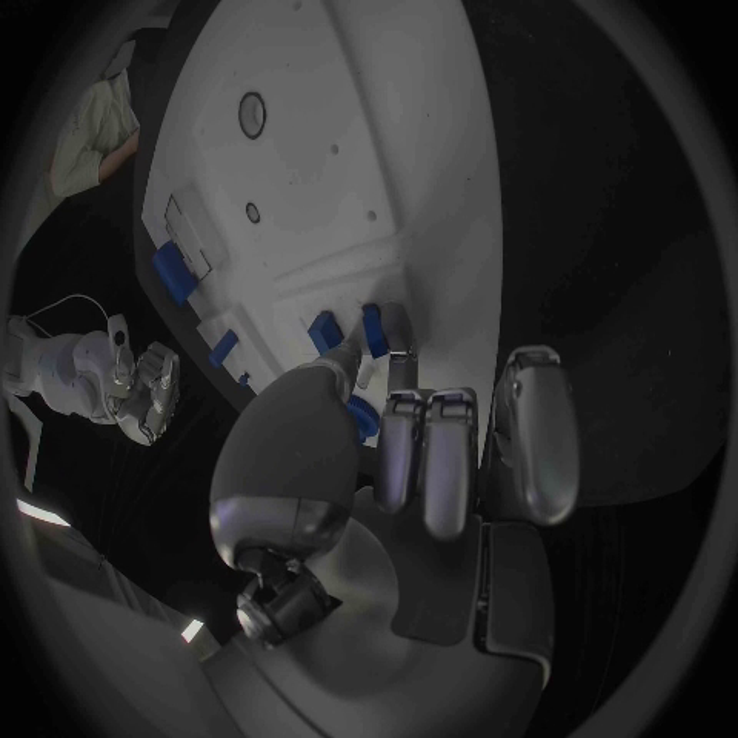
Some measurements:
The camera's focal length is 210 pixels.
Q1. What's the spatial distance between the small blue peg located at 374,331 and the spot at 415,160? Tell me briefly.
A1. roughly 7.2 cm

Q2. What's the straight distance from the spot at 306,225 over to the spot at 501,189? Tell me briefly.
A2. 10.0 cm

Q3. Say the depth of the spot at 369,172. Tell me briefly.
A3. 7.7 cm.

